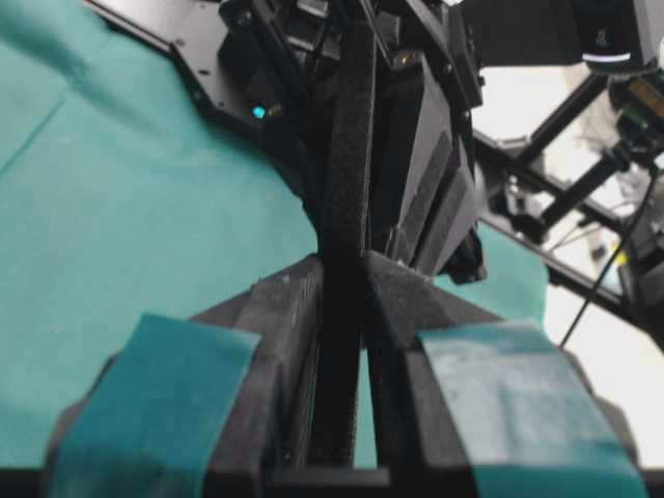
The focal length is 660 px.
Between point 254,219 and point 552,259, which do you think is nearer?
point 254,219

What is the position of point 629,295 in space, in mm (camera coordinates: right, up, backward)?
(370, -62, -793)

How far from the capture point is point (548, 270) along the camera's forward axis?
2.575 feet

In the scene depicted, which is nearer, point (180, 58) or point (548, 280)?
point (180, 58)

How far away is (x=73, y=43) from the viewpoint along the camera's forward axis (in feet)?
1.800

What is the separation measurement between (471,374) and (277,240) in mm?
487

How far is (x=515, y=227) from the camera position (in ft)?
2.642

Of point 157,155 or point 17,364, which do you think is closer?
point 17,364

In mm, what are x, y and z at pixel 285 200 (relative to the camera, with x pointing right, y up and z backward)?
(-33, 39, -595)

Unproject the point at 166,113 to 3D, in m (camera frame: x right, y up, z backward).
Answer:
(-0.135, 0.113, -0.572)

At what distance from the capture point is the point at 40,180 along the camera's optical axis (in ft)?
1.525

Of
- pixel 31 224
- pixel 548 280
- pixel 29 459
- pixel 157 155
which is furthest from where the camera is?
pixel 548 280

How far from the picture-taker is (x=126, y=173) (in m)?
0.512

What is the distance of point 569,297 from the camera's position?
0.774 meters

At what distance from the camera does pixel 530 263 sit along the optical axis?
75.7 cm

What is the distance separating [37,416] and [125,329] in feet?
0.265

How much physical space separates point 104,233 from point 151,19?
28.4cm

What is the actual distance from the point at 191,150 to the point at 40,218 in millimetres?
157

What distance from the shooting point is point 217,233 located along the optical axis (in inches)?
20.64

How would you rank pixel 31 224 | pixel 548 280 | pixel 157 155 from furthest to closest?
pixel 548 280 > pixel 157 155 > pixel 31 224

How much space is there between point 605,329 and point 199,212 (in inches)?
20.01

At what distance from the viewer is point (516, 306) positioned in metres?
0.689

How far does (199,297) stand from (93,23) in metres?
0.282
